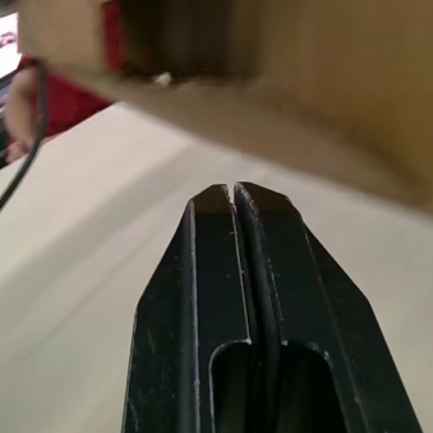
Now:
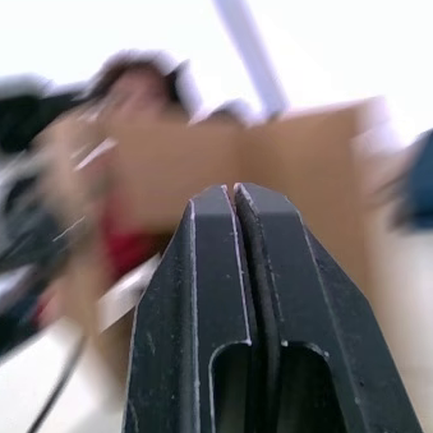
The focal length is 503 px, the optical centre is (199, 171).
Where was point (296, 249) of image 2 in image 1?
on the gripper
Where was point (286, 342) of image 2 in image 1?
on the gripper
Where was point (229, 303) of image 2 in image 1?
on the gripper
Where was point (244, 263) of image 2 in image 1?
on the gripper
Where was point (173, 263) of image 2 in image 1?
on the gripper
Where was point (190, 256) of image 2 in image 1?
on the gripper
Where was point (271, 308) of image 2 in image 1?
on the gripper
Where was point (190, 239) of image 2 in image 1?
on the gripper
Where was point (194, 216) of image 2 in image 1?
on the gripper
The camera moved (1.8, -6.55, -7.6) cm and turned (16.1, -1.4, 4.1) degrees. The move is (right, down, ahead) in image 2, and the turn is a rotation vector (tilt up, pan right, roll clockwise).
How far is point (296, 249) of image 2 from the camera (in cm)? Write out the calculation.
Match in image 1: it moves with the camera, so can't triangulate
Depth ≈ 7.0 cm
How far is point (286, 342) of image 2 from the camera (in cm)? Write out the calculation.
Match in image 1: it moves with the camera, so can't triangulate
Depth ≈ 5.8 cm
